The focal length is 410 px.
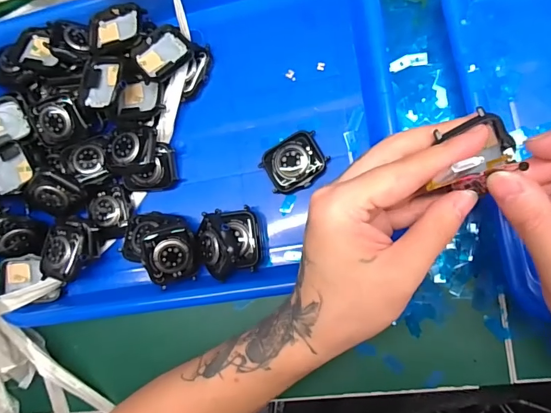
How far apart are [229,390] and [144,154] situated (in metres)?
0.18

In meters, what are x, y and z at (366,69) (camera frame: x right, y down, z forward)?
(0.067, -0.100, 0.299)

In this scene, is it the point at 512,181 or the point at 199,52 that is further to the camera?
the point at 199,52

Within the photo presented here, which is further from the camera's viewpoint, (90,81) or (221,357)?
(90,81)

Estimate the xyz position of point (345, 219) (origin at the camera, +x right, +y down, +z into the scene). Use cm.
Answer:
(3.4, 0.6, 19.1)

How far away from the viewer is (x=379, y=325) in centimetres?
20.3

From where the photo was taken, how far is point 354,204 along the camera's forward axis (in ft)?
0.63

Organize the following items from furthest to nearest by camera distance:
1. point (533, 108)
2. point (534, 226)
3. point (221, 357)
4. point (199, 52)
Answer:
1. point (199, 52)
2. point (533, 108)
3. point (221, 357)
4. point (534, 226)

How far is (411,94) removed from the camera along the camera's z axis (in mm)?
298

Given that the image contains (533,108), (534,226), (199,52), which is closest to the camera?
(534,226)

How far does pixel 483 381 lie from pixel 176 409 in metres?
0.21

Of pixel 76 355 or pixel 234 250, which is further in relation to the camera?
pixel 76 355

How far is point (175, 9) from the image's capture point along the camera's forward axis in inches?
12.58

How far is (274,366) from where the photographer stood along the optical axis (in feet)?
0.74

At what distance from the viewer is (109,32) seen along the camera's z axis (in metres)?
0.34

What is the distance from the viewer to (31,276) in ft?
1.14

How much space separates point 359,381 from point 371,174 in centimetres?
17.8

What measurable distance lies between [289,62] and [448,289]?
210mm

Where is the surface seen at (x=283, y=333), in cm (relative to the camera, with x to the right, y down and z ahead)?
(0.5, 7.1, 22.3)

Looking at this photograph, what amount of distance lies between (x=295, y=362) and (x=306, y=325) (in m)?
0.03

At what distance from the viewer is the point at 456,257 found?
281 mm

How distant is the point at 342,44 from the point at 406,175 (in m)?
0.17

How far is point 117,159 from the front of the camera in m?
0.33
